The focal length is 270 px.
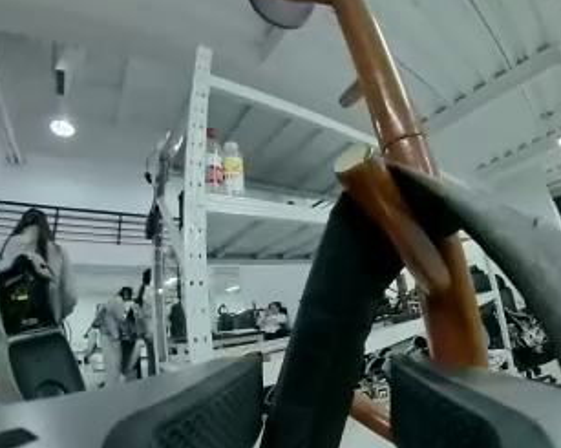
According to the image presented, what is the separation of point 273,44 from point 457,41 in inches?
58.30

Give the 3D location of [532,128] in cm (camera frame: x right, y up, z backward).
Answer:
(339.3, 130.7, -271.4)

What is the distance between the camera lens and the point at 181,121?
102.1cm

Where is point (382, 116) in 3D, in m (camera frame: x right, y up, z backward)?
(0.067, 0.072, -0.167)

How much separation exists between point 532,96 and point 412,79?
5.264ft

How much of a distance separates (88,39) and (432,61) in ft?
8.462

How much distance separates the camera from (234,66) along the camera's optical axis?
6.102ft

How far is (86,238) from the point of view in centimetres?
528.4

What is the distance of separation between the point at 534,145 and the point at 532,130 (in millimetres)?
430

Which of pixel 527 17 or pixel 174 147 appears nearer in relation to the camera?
pixel 174 147

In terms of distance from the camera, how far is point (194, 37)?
1600mm

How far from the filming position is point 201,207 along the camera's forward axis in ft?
2.152

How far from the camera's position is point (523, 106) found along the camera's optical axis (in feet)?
7.609

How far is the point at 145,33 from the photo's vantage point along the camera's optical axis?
150.2 centimetres

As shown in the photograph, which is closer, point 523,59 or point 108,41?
point 108,41

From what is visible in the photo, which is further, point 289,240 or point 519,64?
point 519,64

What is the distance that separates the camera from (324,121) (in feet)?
3.426
